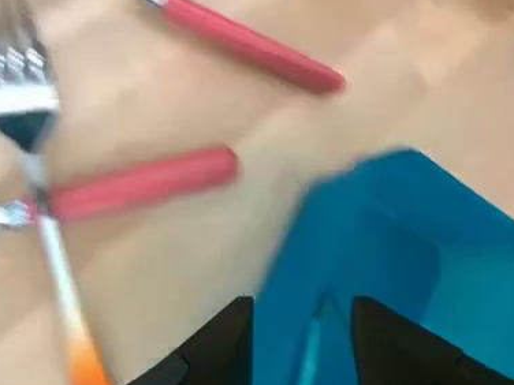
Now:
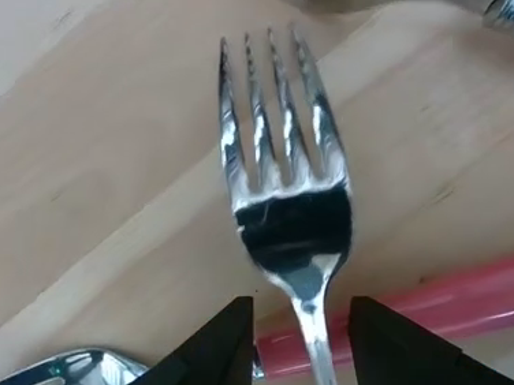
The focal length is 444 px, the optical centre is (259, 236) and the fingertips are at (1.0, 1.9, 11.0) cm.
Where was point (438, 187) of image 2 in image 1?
[122, 94]
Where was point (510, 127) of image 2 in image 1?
[165, 64]
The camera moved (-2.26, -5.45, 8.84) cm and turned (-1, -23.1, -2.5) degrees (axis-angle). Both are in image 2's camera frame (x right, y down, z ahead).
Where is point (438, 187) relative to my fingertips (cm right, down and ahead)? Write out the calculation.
In image 1: (122, 94)
Lens distortion: small
Corrected for the turn = (122, 94) rotated by (1, 23.1, 2.5) degrees = (311, 89)
Disparity in x = 311 - 438 = -127 px
Pixels from centre = 311 - 259 = 52 px
Depth = (focal length × move right - pixels from centre × move ahead) / disparity = (444 × (-2.26) - 52 × 8.84) / (-127) = (-1003.44 - 459.68) / (-127) = -1463.12 / (-127) = 11.5 cm
Right of the camera = (x - centre x) × depth / focal length = (438 - 259) × 11.5 / 444 = 4.6 cm
Down from the camera = (y - centre y) × depth / focal length = (187 - 236) × 11.5 / 444 = -1.3 cm
From the fingertips = (right, down, depth) - fingertips = (4.6, -1.3, 11.5) - (1.0, 1.9, 11.0) = (3.6, -3.2, 0.5) cm
Between the fingers? no
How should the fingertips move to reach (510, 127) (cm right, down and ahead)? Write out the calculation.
In image 1: (165, 64)
Lens distortion: small
Corrected for the turn = (165, 64) rotated by (1, 23.1, 2.5) degrees = (354, 55)
Disparity in x = 354 - 510 = -156 px
Pixels from centre = 354 - 259 = 95 px
Depth = (focal length × move right - pixels from centre × move ahead) / disparity = (444 × (-2.26) - 95 × 8.84) / (-156) = (-1003.44 - 839.8) / (-156) = -1843.24 / (-156) = 11.8 cm
Right of the camera = (x - centre x) × depth / focal length = (510 - 259) × 11.8 / 444 = 6.7 cm
Down from the camera = (y - centre y) × depth / focal length = (127 - 236) × 11.8 / 444 = -2.9 cm
From the fingertips = (right, down, depth) - fingertips = (6.7, -2.9, 11.8) - (1.0, 1.9, 11.0) = (5.7, -4.8, 0.8) cm
Between the fingers? no
